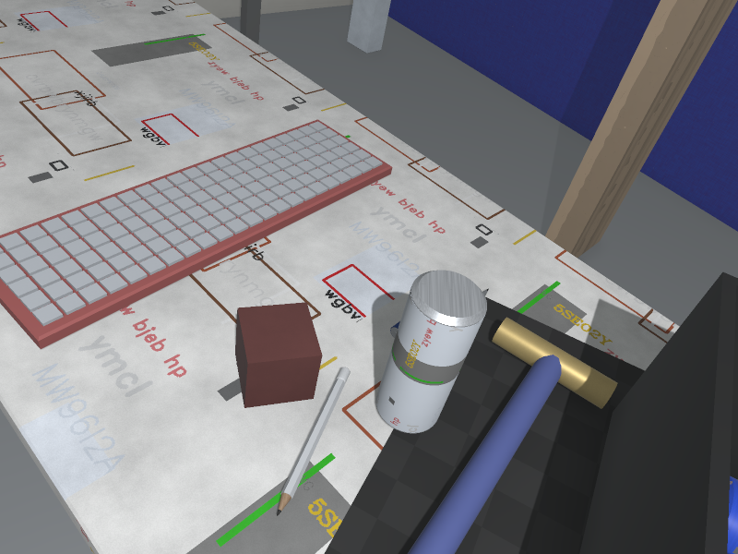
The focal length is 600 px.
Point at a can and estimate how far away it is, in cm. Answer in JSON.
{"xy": [429, 349], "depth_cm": 40.8}
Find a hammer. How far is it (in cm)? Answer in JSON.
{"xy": [508, 432], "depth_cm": 46.6}
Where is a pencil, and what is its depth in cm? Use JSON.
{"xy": [313, 439], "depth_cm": 45.0}
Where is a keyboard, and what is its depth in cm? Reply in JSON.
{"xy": [172, 227], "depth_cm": 57.9}
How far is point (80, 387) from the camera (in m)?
0.456
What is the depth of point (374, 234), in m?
0.655
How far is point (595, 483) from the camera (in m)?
0.477
